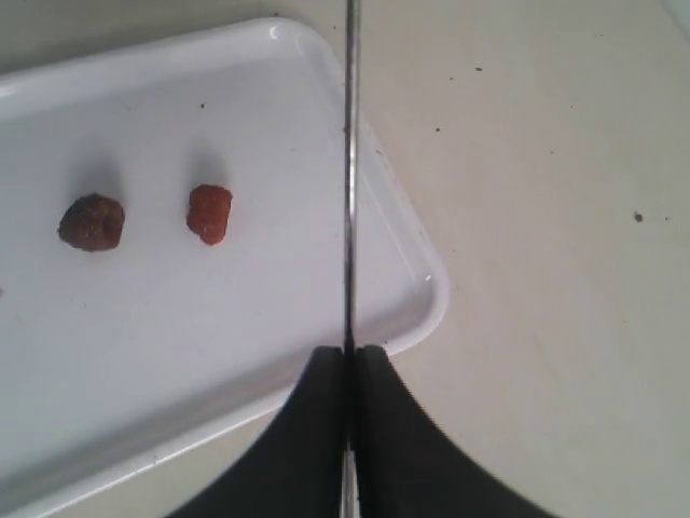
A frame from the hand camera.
**Question:** the depth at the point at x=247, y=378? Answer in a sentence.
**Answer:** The point at x=247, y=378 sits 223mm from the camera.

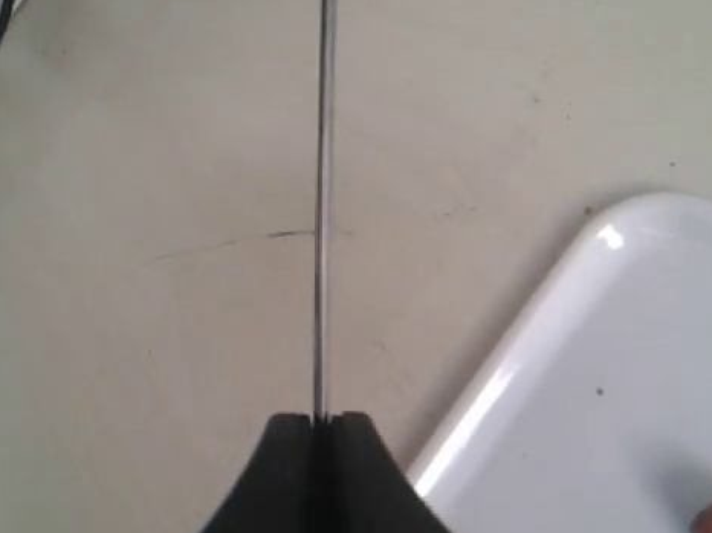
**Question:** the depth at the point at x=659, y=200? Answer in a sentence.
**Answer:** The point at x=659, y=200 sits 284mm from the camera.

